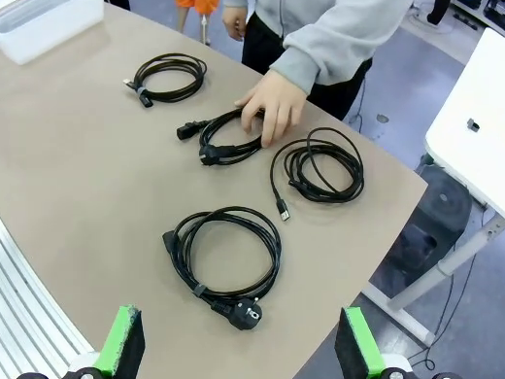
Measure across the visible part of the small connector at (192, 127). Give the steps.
Real size ≈ 5.5 cm
Edge pixels: (177, 137), (202, 121)
Apparent size = sqrt((202 - 177)^2 + (137 - 121)^2) = 30 px
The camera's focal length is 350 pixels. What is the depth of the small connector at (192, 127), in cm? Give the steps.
Depth = focal length * real size / apparent size = 350 * 5.5 / 30 = 64.2 cm
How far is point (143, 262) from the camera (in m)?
0.501
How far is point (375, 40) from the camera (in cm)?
55.7
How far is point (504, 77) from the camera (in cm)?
89.5
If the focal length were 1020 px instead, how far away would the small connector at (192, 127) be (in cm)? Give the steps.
Depth = focal length * real size / apparent size = 1020 * 5.5 / 30 = 187.0 cm
